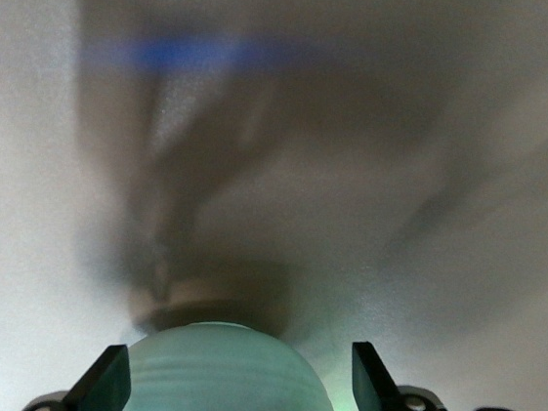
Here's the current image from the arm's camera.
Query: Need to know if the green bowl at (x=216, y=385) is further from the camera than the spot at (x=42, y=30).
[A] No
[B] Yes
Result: B
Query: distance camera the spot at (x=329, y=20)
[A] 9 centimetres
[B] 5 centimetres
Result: A
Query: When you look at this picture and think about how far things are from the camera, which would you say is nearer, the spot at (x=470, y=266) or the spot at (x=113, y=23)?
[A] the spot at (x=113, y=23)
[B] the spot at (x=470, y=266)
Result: A
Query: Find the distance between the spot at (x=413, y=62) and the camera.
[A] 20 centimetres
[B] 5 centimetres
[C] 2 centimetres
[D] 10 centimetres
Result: D
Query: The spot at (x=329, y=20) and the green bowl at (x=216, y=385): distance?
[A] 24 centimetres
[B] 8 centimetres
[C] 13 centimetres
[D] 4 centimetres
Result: C
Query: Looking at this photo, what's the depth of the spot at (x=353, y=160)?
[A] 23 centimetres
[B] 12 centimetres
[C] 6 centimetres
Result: B
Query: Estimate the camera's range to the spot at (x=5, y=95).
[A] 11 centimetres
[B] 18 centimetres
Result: A
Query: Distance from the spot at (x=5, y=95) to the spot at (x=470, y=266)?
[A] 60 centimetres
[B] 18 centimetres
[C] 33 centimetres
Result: B
